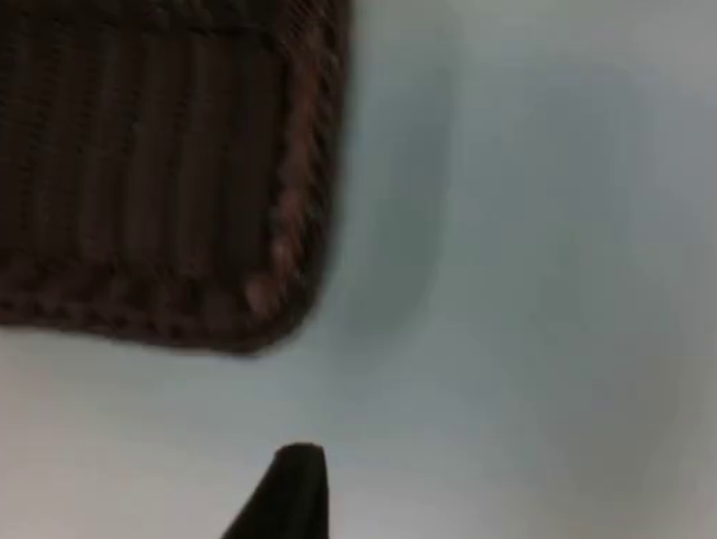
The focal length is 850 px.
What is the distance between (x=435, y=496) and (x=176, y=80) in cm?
23.9

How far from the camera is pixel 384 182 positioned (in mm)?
427

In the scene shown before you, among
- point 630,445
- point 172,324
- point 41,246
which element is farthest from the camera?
point 41,246

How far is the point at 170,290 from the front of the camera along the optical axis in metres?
0.382

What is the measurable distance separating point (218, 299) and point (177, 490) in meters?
0.090

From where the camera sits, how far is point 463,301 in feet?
1.336

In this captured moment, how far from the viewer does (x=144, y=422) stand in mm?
397

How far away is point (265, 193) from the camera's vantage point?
41.4cm

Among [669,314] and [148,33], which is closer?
[669,314]

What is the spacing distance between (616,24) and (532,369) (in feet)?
0.620

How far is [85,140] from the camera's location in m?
0.426

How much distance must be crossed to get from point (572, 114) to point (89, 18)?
251 mm

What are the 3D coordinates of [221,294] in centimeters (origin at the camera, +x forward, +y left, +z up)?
(37.8, 6.0, -1.1)

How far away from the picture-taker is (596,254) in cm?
41.2

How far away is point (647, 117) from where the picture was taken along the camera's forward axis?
1.417 feet

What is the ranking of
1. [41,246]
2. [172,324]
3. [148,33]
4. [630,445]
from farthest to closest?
[148,33], [41,246], [630,445], [172,324]

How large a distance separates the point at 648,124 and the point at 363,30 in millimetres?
154

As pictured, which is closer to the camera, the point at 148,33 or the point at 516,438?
the point at 516,438

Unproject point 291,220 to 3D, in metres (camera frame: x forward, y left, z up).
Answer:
(0.359, 0.028, 0.021)

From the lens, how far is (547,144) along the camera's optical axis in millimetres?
429

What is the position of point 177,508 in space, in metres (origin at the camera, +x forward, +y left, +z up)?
(0.386, 0.081, -0.107)

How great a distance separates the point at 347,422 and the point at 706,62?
258 millimetres

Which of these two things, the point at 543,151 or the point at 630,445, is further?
the point at 543,151
